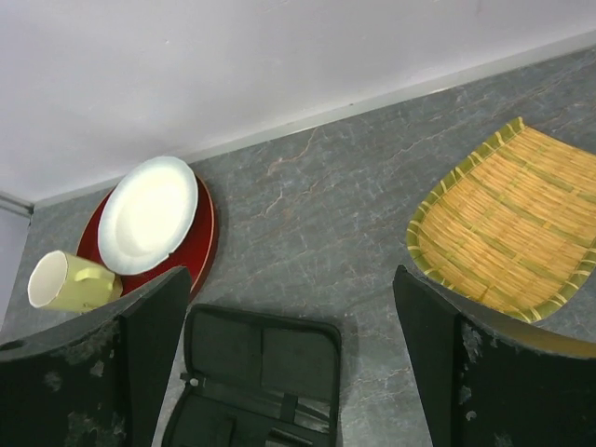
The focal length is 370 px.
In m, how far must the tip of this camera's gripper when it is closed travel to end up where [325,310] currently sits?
0.326

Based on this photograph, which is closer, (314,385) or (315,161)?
(314,385)

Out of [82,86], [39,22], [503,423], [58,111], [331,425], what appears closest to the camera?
[503,423]

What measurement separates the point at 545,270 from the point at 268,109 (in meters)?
0.431

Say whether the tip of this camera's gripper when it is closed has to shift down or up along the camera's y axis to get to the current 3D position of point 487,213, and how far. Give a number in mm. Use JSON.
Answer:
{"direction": "up", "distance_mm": 33}

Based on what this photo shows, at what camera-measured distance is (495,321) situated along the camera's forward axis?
0.291 ft

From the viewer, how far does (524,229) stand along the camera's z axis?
391mm

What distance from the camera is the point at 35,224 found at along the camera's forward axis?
31.24 inches

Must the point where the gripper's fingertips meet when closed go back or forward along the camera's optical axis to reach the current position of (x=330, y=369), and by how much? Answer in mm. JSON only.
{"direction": "forward", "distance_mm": 264}

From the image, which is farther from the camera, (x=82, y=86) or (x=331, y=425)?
(x=82, y=86)

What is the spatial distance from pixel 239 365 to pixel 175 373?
4.56 inches

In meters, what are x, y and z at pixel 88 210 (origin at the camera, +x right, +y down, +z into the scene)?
(-0.420, -0.027, 0.733)

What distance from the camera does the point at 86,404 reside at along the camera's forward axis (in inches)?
3.02

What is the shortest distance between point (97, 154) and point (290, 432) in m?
0.587

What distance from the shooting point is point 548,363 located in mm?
60

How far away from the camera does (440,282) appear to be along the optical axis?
38.6 cm

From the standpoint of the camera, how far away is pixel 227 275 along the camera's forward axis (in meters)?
0.540

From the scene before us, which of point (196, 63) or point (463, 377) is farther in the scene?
point (196, 63)

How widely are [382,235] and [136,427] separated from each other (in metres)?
0.398

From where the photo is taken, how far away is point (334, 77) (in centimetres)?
52.0

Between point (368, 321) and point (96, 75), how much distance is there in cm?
50.1

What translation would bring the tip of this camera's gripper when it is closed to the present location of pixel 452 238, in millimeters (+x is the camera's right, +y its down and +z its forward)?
(180, -4, 265)

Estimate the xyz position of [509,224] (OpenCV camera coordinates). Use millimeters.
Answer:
(236, 0, 400)

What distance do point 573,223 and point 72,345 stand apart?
0.437 m

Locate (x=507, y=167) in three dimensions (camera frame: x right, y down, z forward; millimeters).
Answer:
(239, -65, 410)

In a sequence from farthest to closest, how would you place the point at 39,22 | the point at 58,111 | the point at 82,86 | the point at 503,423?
the point at 58,111 > the point at 82,86 > the point at 39,22 > the point at 503,423

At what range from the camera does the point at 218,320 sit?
480mm
